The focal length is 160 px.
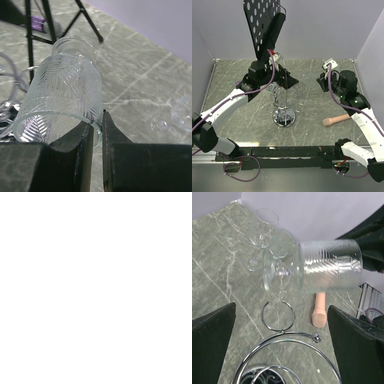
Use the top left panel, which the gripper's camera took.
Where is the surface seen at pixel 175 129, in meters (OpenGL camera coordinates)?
(0.241, -0.102, -0.461)

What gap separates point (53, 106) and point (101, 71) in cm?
42.0

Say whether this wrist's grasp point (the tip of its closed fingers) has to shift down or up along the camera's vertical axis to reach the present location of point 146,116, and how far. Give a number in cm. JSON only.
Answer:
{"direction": "down", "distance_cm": 4.4}

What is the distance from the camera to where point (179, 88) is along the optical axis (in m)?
0.52

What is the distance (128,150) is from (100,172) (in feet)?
0.10

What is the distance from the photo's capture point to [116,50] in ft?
1.81

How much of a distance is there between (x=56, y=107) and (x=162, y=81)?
0.49 m

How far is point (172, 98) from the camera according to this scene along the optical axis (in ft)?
1.64

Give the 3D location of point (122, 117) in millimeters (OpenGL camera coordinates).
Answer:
(80, -64, -463)

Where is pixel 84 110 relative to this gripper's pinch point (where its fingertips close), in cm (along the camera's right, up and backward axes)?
(-1.0, 0.7, 3.6)

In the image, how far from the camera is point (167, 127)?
46.1cm

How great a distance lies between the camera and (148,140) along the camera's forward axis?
44.3 centimetres

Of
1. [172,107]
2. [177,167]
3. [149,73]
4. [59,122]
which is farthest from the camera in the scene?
[149,73]

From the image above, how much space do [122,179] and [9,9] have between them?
0.22 meters

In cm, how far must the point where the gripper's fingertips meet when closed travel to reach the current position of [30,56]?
32.4

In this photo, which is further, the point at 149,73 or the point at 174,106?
the point at 149,73

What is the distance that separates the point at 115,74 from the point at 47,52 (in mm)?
235

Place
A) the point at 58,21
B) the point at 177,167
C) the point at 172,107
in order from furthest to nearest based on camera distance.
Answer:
the point at 58,21 → the point at 172,107 → the point at 177,167

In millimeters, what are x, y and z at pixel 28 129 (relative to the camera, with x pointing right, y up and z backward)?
(-57, -28, -135)

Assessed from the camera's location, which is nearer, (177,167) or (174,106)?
(177,167)

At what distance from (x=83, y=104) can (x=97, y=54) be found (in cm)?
44.8

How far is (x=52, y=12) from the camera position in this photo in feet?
1.95

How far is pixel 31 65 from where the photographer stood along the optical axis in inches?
16.55

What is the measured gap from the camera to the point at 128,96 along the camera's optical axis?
1.608ft

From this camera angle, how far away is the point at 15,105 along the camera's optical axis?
1.435 feet

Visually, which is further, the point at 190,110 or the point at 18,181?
the point at 190,110

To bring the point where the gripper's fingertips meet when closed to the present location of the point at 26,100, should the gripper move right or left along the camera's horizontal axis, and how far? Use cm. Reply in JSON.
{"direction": "left", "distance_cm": 5.6}
